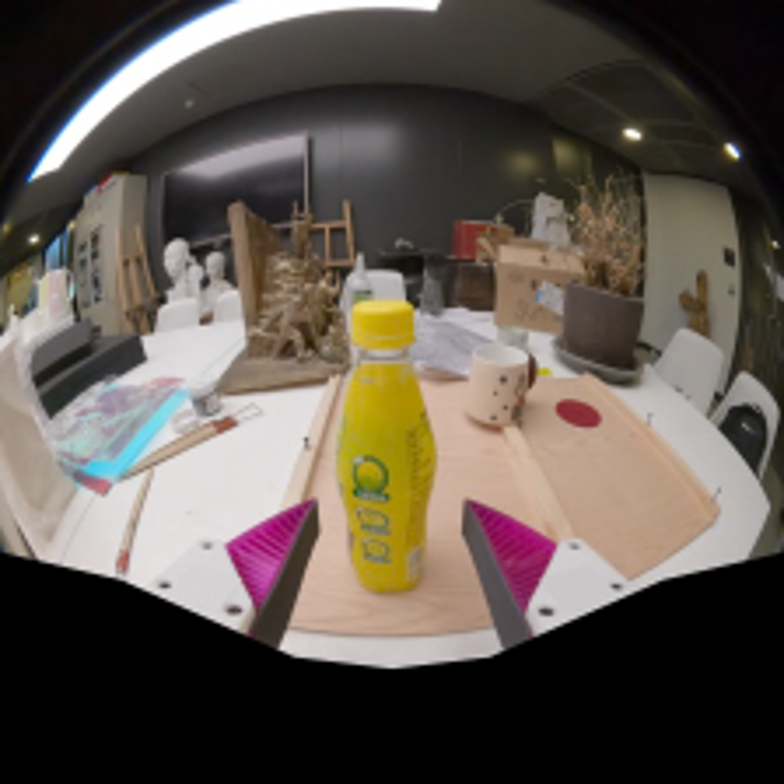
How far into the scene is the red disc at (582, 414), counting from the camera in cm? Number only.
46.1
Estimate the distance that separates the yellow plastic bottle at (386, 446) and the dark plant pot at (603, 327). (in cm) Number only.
64.1
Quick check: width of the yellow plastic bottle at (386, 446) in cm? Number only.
4.9
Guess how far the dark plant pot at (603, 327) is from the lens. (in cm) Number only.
55.0
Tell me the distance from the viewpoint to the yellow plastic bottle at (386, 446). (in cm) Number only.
15.3
